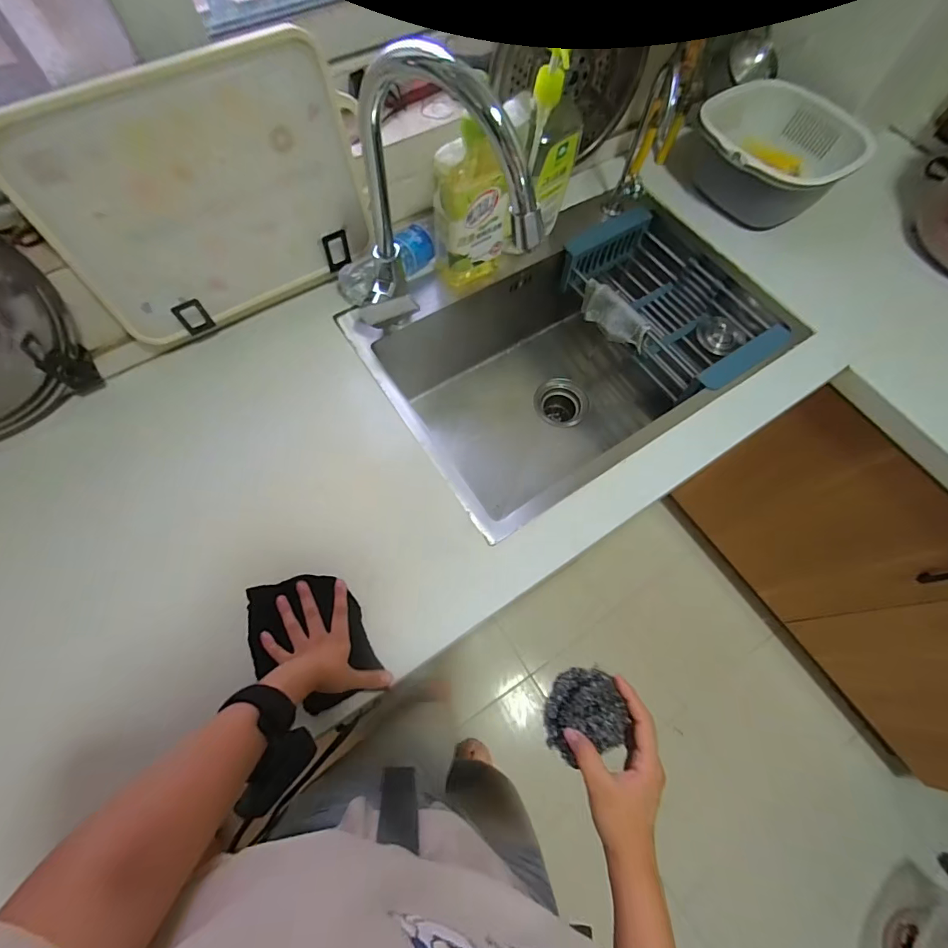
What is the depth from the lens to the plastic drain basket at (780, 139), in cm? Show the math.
Edges: (695, 154), (872, 154)
True size across the view ≈ 30.1 cm
Size in the image = 872 − 695 = 177 px
Focal length ≈ 460 px
Distance = focal length × true size / size in the image = 460 × 30.1 / 177 = 78.2 cm
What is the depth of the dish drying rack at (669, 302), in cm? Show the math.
Edges: (598, 222), (742, 377)
True size across the view ≈ 36.8 cm
Size in the image = √((742 − 598)² + (377 − 222)²) = 212 px
Distance = focal length × true size / size in the image = 460 × 36.8 / 212 = 79.8 cm
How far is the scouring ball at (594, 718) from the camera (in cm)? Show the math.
Edges: (577, 667), (577, 768)
True size across the view ≈ 9.0 cm
Size in the image = 768 − 667 = 101 px
Distance = focal length × true size / size in the image = 460 × 9.0 / 101 = 41.0 cm
